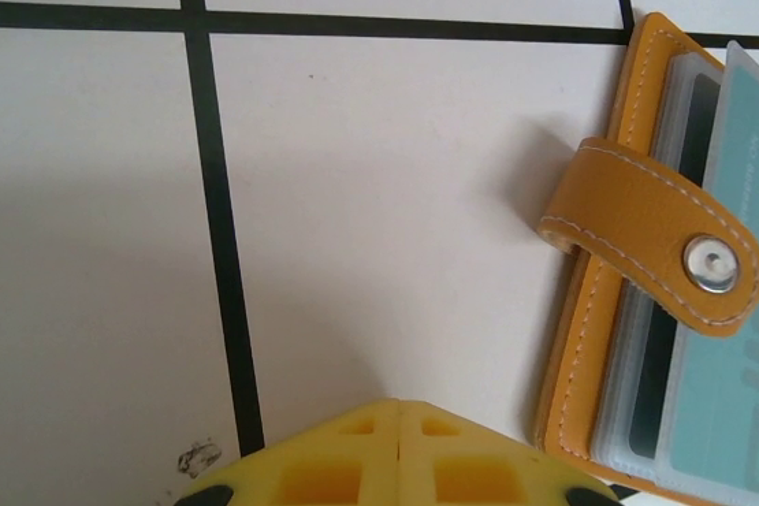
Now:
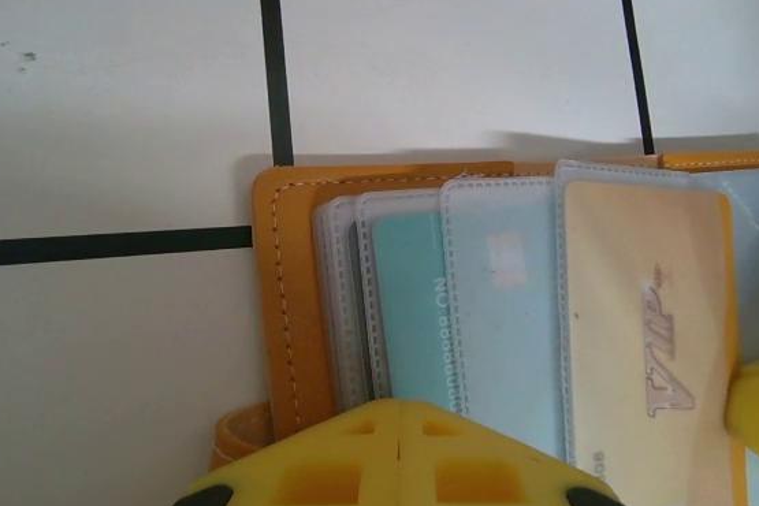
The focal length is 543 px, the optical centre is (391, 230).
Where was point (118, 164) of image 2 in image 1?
out of view
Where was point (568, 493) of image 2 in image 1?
on the gripper
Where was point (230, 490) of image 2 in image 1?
on the gripper
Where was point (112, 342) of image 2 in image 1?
out of view
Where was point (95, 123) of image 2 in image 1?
out of view
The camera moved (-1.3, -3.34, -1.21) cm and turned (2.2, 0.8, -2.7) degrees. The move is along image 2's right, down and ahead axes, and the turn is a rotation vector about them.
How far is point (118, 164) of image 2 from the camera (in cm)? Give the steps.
Same point in image 1: out of view, so can't triangulate
Depth: about 9.1 cm
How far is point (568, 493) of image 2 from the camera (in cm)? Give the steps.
Same point in image 1: it moves with the camera, so can't triangulate
Depth: about 6.3 cm
